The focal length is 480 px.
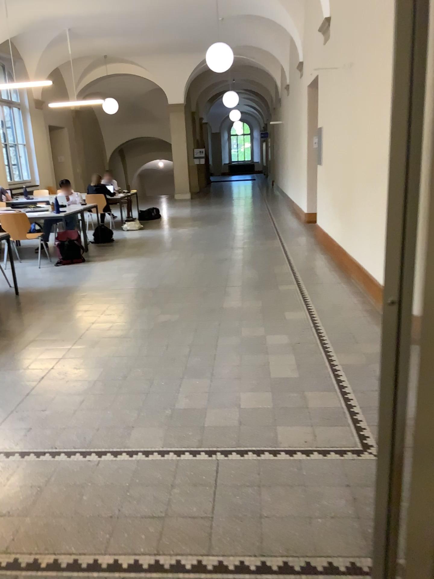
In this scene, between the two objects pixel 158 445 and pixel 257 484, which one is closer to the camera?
pixel 257 484

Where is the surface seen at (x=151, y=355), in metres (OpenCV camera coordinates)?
(-0.50, 0.56, 3.72)

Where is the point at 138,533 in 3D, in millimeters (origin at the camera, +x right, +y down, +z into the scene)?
(-315, 1011, 1942)

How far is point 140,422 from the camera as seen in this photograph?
2.77 m

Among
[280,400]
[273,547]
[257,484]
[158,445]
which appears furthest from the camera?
[280,400]

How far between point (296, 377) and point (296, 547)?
4.85ft

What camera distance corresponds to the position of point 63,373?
11.4 feet

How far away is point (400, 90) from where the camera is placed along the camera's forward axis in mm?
1043

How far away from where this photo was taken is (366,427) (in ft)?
8.52

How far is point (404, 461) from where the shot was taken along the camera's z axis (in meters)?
1.15

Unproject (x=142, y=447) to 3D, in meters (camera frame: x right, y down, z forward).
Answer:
(-0.39, 0.86, 2.53)

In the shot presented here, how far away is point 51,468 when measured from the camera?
7.84ft

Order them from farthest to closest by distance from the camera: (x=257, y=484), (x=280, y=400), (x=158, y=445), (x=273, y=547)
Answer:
(x=280, y=400)
(x=158, y=445)
(x=257, y=484)
(x=273, y=547)

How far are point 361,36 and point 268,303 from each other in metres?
2.77

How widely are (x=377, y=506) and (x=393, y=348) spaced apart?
0.45 metres

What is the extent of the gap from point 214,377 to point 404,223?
239 centimetres

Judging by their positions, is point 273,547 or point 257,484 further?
point 257,484

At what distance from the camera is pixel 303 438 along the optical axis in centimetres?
255

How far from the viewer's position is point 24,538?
1.94 meters

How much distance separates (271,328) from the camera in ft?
13.7

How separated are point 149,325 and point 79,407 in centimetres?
146

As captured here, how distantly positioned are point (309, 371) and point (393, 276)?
2.29 metres

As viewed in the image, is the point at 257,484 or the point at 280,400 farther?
the point at 280,400
